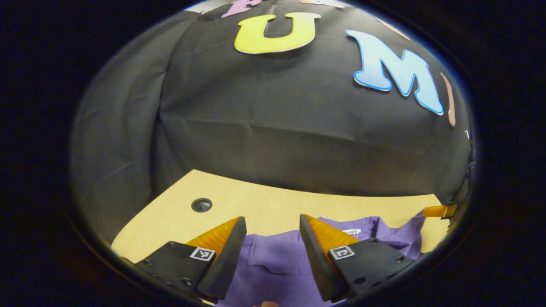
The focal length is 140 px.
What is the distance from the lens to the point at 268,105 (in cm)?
39.0

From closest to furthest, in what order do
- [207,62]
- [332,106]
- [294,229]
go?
1. [294,229]
2. [332,106]
3. [207,62]

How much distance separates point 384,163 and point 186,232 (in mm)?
597

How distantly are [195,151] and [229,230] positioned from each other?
54.7 centimetres

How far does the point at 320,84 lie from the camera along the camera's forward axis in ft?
1.064

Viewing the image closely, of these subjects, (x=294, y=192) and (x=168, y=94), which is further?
(x=168, y=94)

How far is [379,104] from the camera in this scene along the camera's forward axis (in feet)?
0.930

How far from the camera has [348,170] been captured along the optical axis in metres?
0.385

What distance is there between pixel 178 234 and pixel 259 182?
350 millimetres

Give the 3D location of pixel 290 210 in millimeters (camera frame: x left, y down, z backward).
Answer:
(-48, 160, -331)

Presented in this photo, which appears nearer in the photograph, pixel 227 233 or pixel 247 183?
pixel 227 233

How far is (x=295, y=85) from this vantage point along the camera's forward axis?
0.347 metres

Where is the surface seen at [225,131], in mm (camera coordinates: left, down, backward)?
(168, -102, -464)

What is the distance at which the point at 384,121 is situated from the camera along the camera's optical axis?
29.5 centimetres

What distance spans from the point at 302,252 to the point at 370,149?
1.206 ft

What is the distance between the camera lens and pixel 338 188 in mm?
418

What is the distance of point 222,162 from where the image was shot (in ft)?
1.694

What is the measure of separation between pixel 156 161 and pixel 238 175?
2.193 ft

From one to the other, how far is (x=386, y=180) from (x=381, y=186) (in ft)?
0.100

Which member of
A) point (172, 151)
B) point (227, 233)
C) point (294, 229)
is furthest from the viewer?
point (172, 151)

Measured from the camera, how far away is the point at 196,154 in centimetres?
55.3

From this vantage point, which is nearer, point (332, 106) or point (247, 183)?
point (332, 106)

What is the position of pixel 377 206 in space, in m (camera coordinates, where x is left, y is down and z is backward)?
(-0.354, 0.188, -0.328)
